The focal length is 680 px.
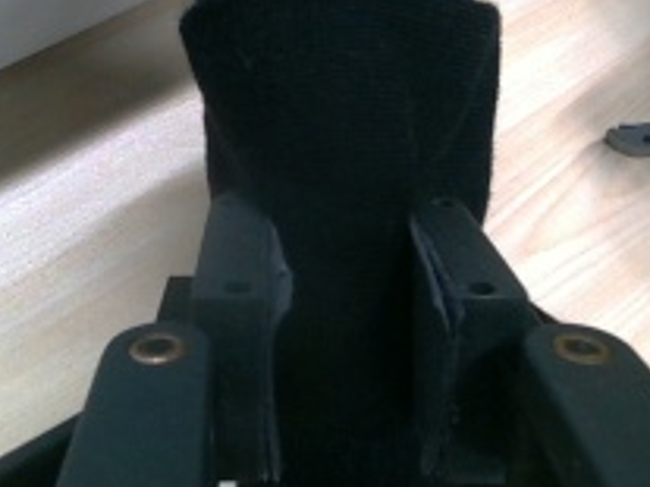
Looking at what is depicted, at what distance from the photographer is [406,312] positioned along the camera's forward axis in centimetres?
10.0

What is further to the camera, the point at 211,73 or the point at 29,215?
the point at 29,215

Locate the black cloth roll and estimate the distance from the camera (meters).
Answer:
(340, 117), 0.090 meters

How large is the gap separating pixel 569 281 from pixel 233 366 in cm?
18.5

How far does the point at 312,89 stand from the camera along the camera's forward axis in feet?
0.288

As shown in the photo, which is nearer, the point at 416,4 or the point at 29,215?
the point at 416,4

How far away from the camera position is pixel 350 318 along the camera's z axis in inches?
3.89

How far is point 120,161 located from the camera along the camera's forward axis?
6.92 inches

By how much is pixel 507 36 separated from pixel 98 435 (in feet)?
0.684

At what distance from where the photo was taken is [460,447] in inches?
3.33

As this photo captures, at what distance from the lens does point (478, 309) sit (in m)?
0.079

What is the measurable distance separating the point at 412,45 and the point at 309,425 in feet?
0.182

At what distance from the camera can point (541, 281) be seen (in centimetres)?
23.3

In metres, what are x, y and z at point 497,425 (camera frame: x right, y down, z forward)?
(0.020, 0.021, 0.084)

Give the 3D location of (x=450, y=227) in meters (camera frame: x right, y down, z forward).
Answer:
(0.017, -0.002, 0.095)

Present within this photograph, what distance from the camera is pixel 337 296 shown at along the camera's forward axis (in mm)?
98

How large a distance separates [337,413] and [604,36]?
0.203 m

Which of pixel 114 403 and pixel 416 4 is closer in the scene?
pixel 114 403
